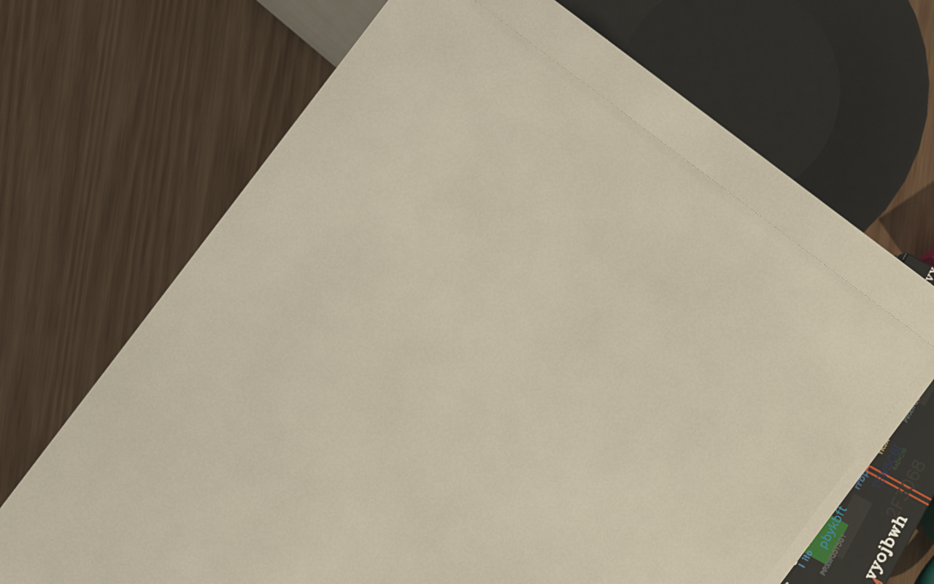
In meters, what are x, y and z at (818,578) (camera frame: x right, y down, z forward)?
(0.151, 0.123, 0.870)

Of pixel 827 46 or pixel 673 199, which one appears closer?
pixel 673 199

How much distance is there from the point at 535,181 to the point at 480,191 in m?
0.015

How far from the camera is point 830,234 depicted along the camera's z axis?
54.8 centimetres

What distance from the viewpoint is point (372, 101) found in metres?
0.550

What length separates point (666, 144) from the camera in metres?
0.549

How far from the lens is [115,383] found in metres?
0.547

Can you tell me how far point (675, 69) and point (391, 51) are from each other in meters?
0.643

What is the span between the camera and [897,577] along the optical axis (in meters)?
1.168

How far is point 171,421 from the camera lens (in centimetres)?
54.7

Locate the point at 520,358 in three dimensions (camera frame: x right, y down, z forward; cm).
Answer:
(1.5, 1.8, 54.7)

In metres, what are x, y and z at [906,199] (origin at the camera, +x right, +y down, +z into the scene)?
(0.256, -0.054, 1.176)

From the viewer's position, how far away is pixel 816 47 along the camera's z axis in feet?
3.854

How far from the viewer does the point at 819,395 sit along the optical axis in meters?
0.547

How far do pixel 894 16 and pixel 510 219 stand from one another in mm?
671

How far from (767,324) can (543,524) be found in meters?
0.081

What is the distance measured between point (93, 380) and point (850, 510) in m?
0.488

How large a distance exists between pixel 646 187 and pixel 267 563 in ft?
0.474

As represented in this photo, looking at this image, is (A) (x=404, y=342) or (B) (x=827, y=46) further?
(B) (x=827, y=46)

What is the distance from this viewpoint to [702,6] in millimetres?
1176
